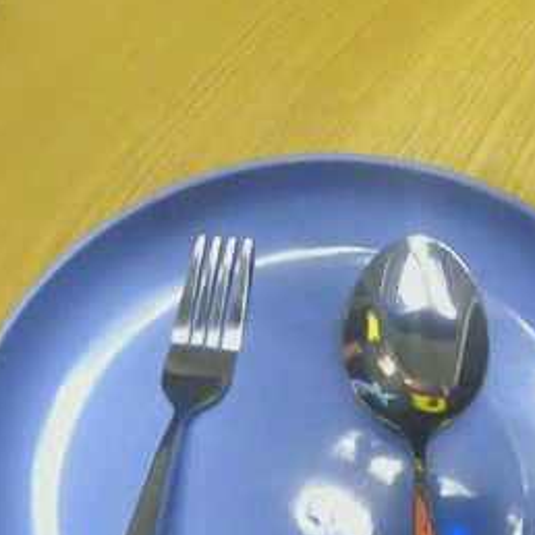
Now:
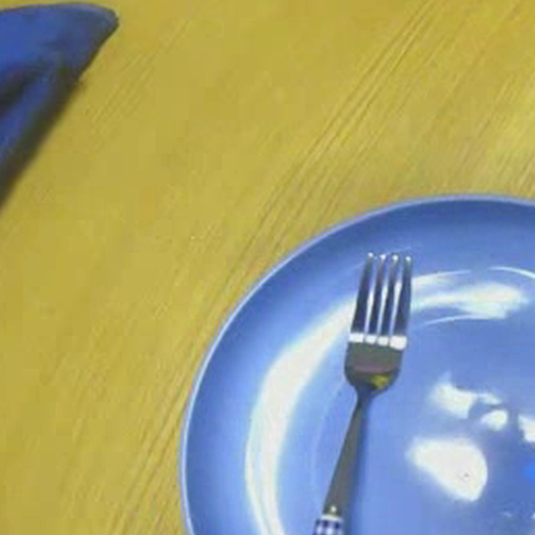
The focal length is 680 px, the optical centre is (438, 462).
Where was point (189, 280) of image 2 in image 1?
[4, 273]
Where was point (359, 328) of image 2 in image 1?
[184, 326]
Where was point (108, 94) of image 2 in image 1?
out of view
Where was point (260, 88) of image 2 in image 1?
[118, 60]
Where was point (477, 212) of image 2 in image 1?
[338, 179]
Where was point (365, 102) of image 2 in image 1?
[230, 72]
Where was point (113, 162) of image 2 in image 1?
out of view
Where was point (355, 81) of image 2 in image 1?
[222, 51]
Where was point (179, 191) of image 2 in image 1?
[10, 173]
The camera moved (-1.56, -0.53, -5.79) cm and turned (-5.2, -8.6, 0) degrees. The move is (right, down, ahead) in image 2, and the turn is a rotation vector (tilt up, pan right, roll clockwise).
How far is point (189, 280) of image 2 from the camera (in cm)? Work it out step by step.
Same point in image 1: (4, 273)
Lens distortion: too large to triangulate
Depth ≈ 26.1 cm
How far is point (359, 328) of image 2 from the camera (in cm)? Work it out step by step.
Same point in image 1: (184, 326)
Lens distortion: too large to triangulate
Depth ≈ 23.6 cm
